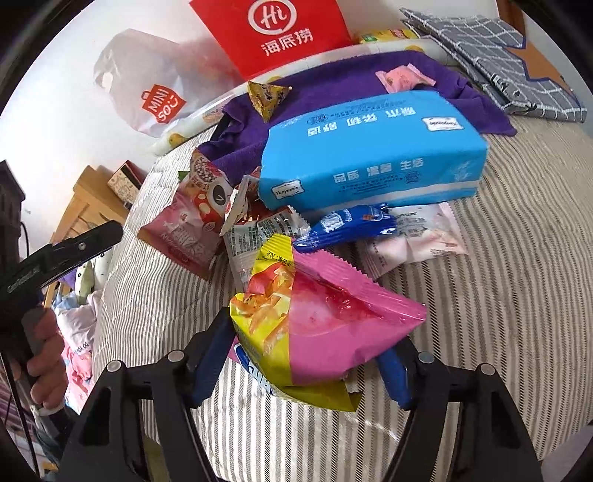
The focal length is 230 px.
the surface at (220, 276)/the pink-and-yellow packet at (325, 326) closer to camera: the pink-and-yellow packet at (325, 326)
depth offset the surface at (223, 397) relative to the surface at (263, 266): 2.1 cm
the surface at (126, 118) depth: 34.9 cm
